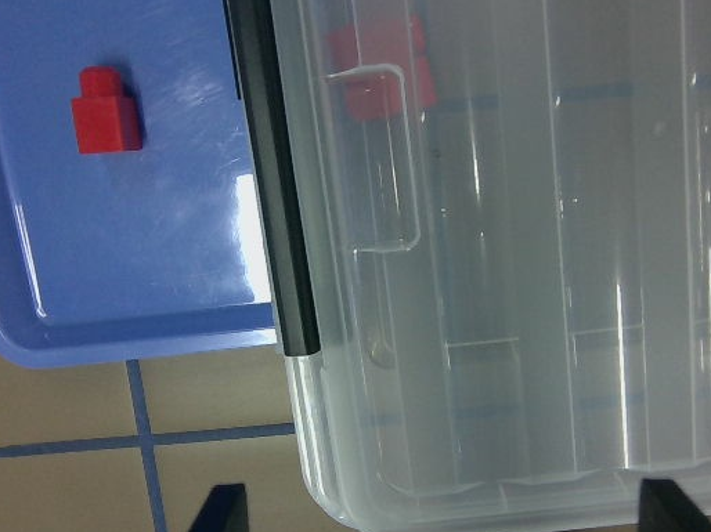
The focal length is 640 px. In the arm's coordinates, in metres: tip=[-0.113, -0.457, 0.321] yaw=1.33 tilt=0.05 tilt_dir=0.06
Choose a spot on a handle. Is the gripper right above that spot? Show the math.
Handle: at (271, 167)
Going straight down, the gripper lands at: (402, 272)
Gap right in the picture ≈ -0.062 m
Gap up in the picture ≈ 0.081 m
Picture right, in the arm's axes = (cos(yaw), sin(yaw)) = (cos(1.33), sin(1.33)) = (0.238, 0.971)
Picture up, in the arm's axes = (-sin(yaw), cos(yaw)) = (-0.971, 0.238)
Move = gap right * picture right + gap up * picture up = -0.062 * (0.238, 0.971) + 0.081 * (-0.971, 0.238) = (-0.093, -0.041) m
New position = tip + move = (-0.113, -0.457) + (-0.093, -0.041) = (-0.206, -0.498) m
Length of the move = sqrt((-0.093)^2 + (-0.041)^2) = 0.102 m
Lined up (within 0.02 m)? 0.102 >= 0.02, so no
